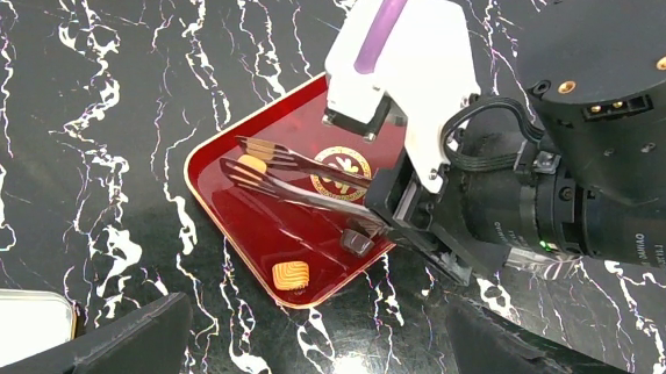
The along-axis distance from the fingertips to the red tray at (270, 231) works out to 7.1 in.
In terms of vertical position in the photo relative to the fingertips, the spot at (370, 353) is further down.
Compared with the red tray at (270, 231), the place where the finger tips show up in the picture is lower.
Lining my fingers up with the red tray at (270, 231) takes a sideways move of 1.8 in to the left.
